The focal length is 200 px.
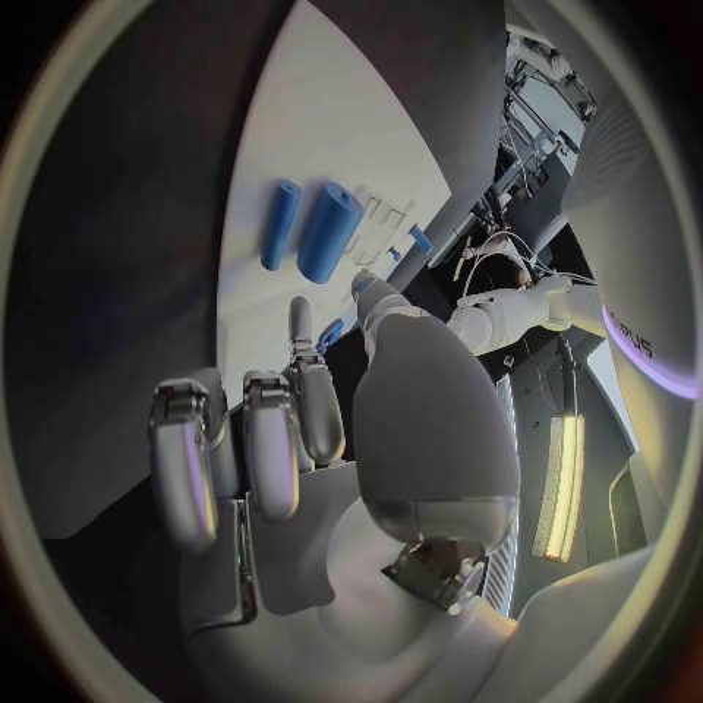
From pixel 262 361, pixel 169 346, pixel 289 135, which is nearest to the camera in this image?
pixel 289 135

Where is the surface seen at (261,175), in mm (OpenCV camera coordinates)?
(-45, -75, 84)

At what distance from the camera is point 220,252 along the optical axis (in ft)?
0.338

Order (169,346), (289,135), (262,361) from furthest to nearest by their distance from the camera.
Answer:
(262,361), (169,346), (289,135)

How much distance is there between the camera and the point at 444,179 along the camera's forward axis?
0.789ft

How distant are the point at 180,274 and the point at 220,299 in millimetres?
37

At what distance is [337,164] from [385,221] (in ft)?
0.285

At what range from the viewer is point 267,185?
0.091 m

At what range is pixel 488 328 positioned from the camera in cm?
34.6

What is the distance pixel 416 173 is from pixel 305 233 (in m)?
0.147

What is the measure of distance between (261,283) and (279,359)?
0.182m

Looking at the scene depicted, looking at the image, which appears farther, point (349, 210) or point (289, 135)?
point (349, 210)

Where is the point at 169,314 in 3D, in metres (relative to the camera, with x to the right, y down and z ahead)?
(-0.119, -0.020, 0.100)

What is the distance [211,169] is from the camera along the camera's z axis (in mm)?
66

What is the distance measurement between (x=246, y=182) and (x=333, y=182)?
0.220 feet

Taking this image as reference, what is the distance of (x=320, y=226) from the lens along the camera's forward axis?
0.416ft

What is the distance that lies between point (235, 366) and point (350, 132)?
230 millimetres

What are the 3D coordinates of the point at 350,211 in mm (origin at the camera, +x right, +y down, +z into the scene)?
(3, -74, 118)

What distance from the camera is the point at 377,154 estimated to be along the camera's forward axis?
0.127 metres

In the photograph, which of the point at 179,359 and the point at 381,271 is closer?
the point at 179,359

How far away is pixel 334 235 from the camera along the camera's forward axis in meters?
0.129

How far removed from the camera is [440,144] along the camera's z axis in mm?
166

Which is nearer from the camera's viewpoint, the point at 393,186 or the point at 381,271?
the point at 393,186
